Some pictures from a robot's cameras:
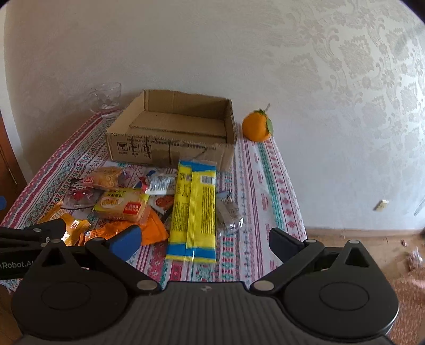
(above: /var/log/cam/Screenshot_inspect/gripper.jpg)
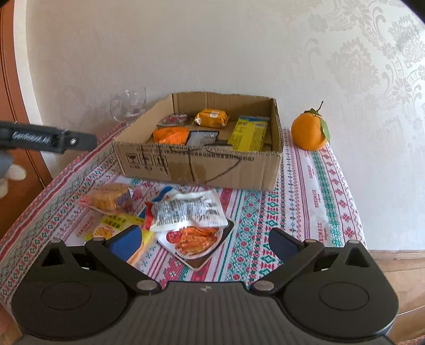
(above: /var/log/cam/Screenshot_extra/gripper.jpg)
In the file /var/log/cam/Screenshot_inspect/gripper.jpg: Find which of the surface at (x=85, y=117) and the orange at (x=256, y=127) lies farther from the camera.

the surface at (x=85, y=117)

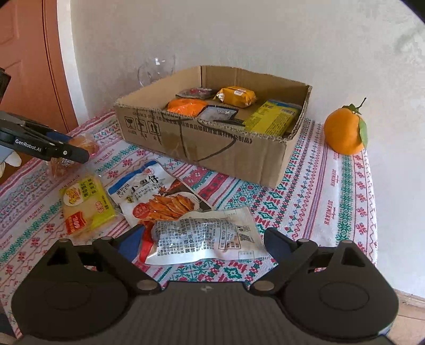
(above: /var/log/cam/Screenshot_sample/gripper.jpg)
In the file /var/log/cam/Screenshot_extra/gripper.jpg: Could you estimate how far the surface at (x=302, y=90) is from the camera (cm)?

around 39.1 centimeters

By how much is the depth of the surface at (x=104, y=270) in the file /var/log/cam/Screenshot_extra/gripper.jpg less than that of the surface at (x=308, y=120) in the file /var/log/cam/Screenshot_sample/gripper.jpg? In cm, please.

30.7 centimeters

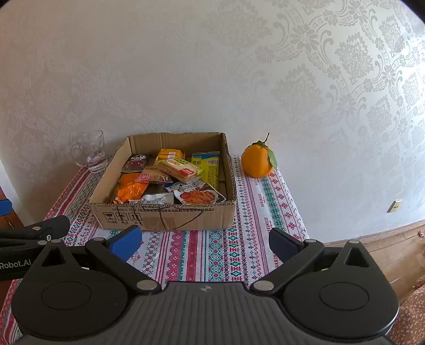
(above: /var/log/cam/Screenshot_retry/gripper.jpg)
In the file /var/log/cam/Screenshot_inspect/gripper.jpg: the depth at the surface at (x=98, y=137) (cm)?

around 43.8 centimeters

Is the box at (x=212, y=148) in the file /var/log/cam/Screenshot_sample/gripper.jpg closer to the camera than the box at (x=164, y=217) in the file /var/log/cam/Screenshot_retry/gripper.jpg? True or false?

true

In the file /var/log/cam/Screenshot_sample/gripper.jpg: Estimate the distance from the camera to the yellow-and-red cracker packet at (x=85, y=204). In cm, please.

around 18.1 centimeters

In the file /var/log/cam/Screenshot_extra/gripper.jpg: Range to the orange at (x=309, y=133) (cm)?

around 35.0 centimeters

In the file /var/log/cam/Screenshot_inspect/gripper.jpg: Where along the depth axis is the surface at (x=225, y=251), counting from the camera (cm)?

around 27.3 centimeters

